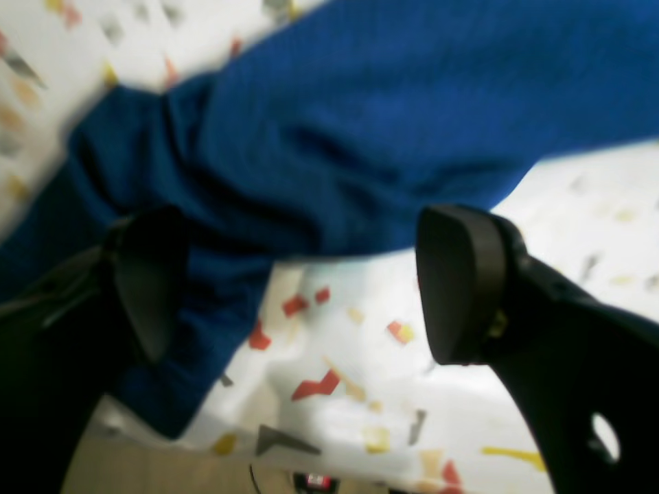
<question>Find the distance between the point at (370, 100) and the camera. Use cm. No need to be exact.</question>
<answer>15 centimetres</answer>
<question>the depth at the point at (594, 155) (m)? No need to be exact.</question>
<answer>0.17 metres</answer>
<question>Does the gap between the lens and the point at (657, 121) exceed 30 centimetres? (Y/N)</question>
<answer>N</answer>
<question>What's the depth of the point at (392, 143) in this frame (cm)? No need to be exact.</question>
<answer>15 centimetres</answer>
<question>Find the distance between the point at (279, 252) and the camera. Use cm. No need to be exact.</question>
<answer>14 centimetres</answer>
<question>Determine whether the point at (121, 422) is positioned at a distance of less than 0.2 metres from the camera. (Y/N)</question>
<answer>Y</answer>
